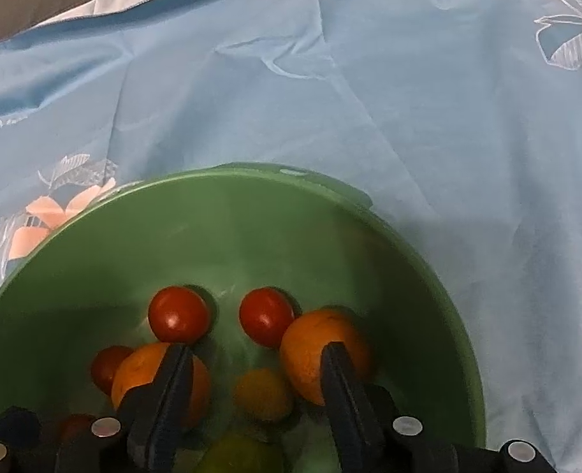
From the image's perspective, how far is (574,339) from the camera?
15.8cm

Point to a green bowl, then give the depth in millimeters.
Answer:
(236,222), 176 millimeters

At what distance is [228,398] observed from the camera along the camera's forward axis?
17.7 cm

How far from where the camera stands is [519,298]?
0.181m

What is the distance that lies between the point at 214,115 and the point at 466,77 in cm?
21.9

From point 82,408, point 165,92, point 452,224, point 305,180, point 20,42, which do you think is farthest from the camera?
point 20,42

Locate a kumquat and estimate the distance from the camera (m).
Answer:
[262,391], 0.159 m

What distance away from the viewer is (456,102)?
284mm

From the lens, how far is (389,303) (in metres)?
0.139

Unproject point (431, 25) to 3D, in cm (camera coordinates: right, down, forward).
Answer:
(15.3, -22.4, 35.7)

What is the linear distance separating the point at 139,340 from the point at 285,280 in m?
0.086

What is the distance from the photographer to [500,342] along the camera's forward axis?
6.74 inches

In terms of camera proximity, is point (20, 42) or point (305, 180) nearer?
point (305, 180)

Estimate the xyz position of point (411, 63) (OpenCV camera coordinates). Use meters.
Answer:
(0.112, -0.158, 0.323)

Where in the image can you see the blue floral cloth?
(390, 71)

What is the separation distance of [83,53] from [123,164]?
0.266 meters

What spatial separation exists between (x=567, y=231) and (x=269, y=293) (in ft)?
0.603

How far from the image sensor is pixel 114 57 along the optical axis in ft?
1.441

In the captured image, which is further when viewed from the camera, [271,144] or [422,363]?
[271,144]

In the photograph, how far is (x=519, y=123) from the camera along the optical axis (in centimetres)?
25.4
